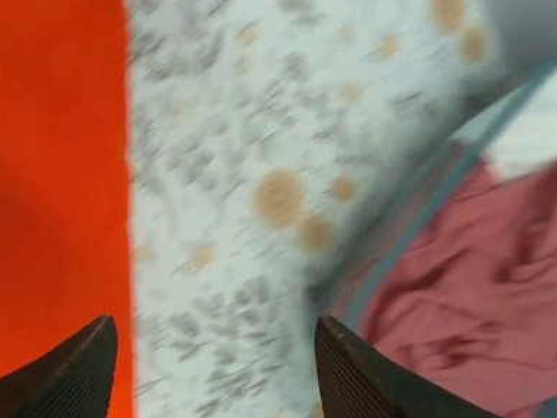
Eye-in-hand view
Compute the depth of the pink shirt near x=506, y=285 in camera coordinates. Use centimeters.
The camera is 40.9cm from the pink shirt near x=506, y=285.
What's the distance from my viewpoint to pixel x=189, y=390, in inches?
I'd estimate 14.4in.
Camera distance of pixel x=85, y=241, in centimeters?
31.3cm or so.
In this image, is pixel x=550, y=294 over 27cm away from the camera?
Yes.
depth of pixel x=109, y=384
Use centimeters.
Looks like 13.1cm.
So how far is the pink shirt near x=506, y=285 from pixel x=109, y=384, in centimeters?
Straight line: 34.2cm.
